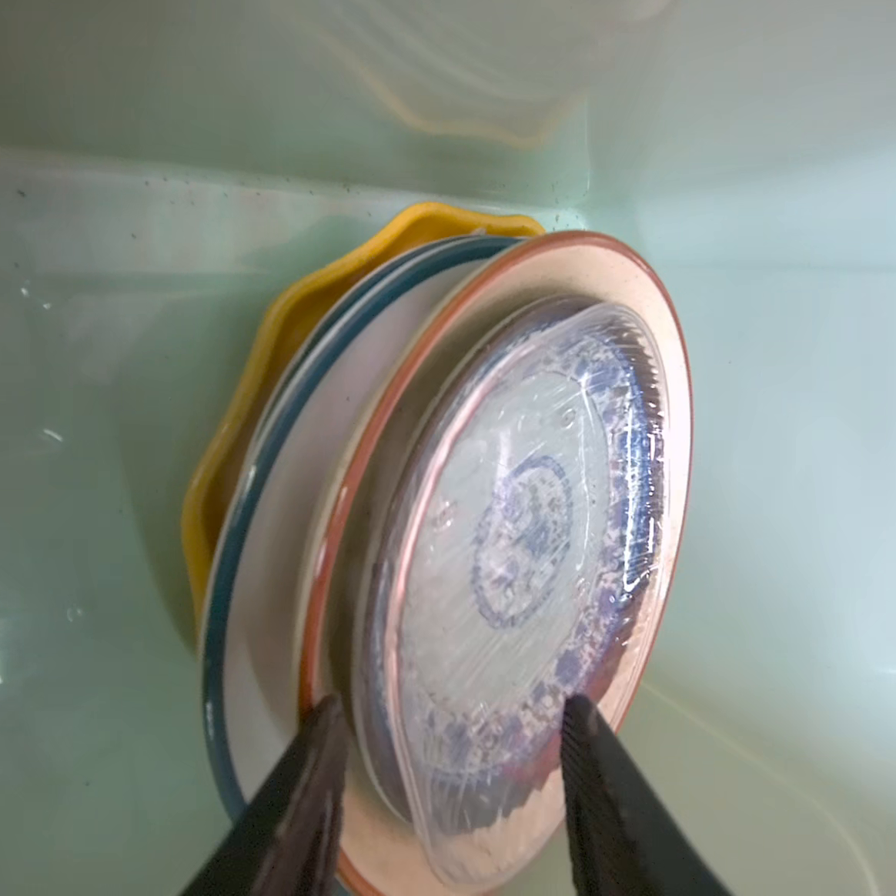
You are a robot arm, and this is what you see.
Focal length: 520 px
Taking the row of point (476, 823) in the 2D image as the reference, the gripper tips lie above it.
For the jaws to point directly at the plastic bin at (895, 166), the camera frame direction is up.
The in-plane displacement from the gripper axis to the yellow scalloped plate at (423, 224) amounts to 0.7 cm left and 6.8 cm up.
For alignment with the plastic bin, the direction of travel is right.
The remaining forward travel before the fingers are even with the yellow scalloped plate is 10.0 cm.
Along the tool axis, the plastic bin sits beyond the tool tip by 11.5 cm.
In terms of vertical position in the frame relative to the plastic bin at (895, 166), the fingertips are further down.
